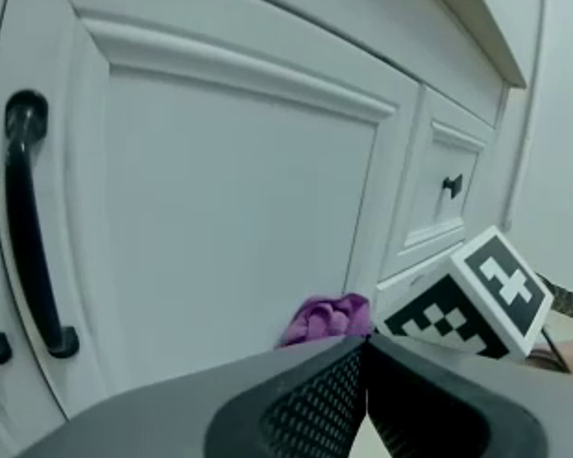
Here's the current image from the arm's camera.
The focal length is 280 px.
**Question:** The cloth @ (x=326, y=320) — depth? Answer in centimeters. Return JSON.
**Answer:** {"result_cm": 23.2}

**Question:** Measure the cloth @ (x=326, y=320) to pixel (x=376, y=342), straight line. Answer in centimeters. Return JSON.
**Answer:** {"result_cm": 14.0}

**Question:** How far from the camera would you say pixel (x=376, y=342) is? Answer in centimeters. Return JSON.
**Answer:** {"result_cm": 9.7}

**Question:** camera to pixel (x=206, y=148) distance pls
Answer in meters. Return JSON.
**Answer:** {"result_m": 0.146}

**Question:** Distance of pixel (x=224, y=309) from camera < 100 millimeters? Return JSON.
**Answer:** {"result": false}

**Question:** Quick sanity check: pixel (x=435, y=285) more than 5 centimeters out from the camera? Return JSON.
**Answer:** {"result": true}

